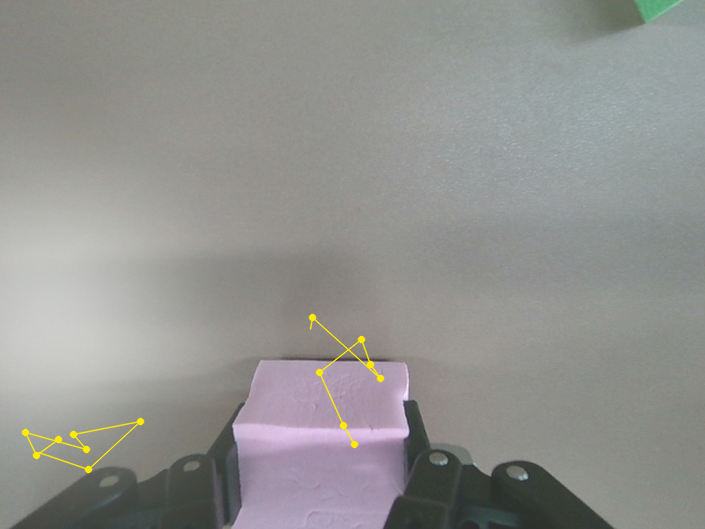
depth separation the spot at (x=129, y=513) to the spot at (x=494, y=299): 0.088 m
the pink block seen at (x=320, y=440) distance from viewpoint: 0.119 m
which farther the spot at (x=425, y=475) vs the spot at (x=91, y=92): the spot at (x=91, y=92)
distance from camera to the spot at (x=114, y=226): 0.187 m
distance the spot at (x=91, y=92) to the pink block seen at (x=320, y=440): 0.171 m
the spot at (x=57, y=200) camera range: 0.186 m
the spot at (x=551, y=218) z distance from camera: 0.185 m
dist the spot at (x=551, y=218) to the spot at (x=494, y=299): 0.043 m
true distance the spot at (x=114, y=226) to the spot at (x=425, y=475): 0.164 m
